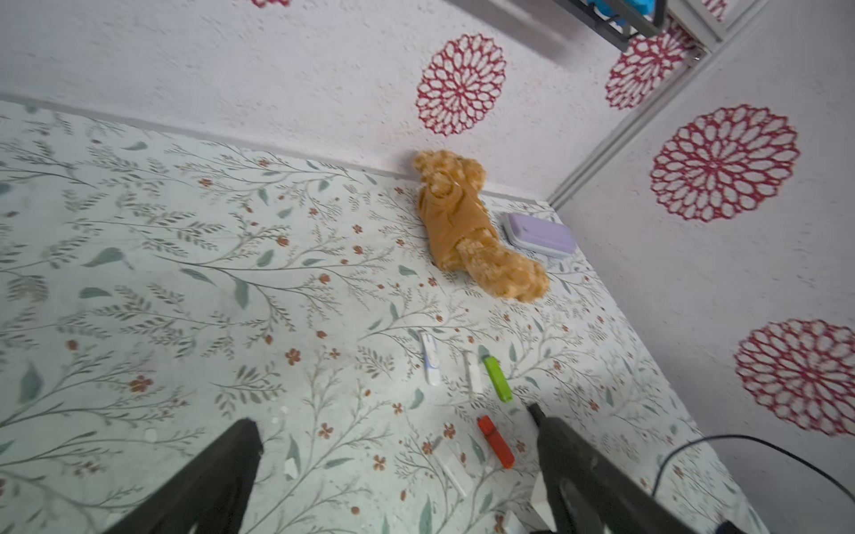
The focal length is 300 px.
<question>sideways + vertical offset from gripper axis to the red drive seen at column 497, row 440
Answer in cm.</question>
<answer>right by 11.4 cm, down by 26.8 cm</answer>
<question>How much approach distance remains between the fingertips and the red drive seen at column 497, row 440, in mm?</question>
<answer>180 mm</answer>
